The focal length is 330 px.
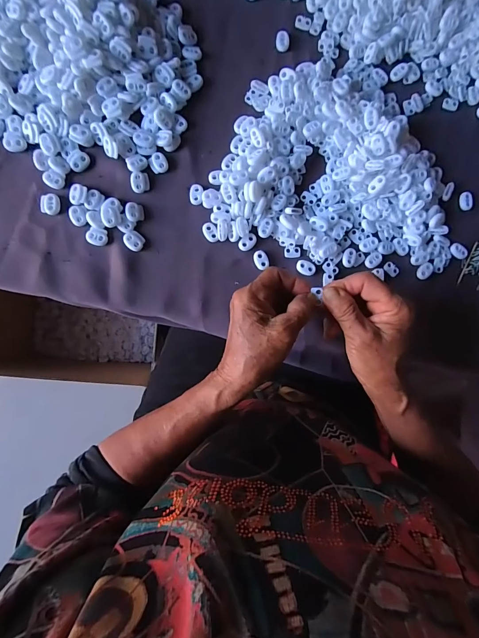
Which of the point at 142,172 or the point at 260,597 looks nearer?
the point at 260,597

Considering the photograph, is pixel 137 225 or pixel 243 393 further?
pixel 137 225

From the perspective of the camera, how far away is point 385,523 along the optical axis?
217 mm

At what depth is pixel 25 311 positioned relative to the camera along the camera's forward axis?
0.809 m

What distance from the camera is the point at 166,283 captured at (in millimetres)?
369

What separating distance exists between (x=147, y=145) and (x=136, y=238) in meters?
0.102

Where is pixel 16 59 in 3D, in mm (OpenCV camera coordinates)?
(-230, -268, 343)

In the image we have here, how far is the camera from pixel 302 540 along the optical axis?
19.4cm

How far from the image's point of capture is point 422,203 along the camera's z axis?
1.247ft

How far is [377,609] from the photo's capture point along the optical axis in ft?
0.532

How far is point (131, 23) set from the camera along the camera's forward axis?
0.342 m

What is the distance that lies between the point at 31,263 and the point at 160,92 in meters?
0.232

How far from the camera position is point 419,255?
398 mm

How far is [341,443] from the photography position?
0.979 ft

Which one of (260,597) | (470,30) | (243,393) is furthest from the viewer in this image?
(470,30)

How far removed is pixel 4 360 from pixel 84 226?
1.801 ft

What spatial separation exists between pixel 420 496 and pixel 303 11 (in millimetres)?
516

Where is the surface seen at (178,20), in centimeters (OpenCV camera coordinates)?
(-6.7, -32.9, 36.6)

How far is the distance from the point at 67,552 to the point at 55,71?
430 mm

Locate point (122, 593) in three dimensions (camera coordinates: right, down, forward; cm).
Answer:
(-6.2, 14.6, 17.6)

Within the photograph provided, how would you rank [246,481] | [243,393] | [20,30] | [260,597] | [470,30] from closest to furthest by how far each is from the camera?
[260,597]
[246,481]
[243,393]
[20,30]
[470,30]

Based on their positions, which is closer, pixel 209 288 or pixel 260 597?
pixel 260 597

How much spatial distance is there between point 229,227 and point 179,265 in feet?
0.233
